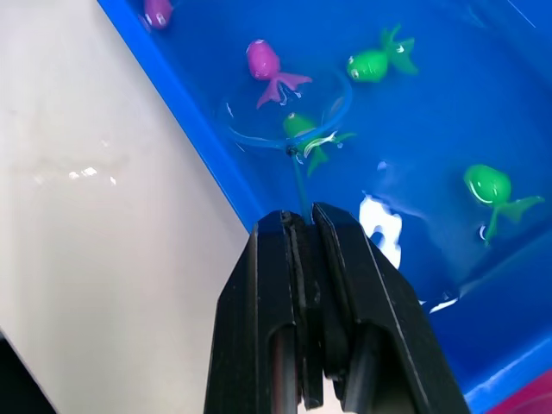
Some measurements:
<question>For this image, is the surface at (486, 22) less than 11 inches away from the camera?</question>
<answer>yep</answer>
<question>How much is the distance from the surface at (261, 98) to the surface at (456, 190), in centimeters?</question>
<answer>About 11.4 centimeters, straight-line.</answer>
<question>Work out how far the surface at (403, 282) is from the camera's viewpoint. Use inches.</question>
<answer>Roughly 2.5 inches from the viewpoint.</answer>
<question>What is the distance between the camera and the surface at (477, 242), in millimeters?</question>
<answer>It's 163 millimeters away.</answer>
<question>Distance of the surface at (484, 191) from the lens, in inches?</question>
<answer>Somewhere near 6.6 inches.</answer>
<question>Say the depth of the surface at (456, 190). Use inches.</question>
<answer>Roughly 6.8 inches.</answer>
